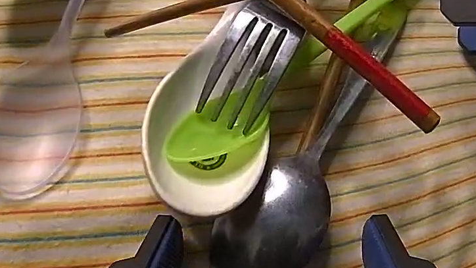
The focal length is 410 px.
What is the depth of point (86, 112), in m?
0.13
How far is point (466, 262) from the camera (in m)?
0.15
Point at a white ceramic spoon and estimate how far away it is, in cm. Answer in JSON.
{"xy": [210, 188], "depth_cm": 11.8}
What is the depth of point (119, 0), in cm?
14.9
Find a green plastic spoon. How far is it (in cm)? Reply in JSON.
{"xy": [216, 139], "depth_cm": 13.0}
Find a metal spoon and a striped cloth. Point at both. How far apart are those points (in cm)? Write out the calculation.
Metal spoon: pixel (272, 238), depth ≈ 11.5 cm
Striped cloth: pixel (413, 155), depth ≈ 16.4 cm
Difference across the image ≈ 6.3 cm
Depth difference = 16.4 − 11.5 = 4.9 cm
Total distance = √(difference across the image² + depth difference²) = √(6.3² + 4.9²) = 8.0 cm
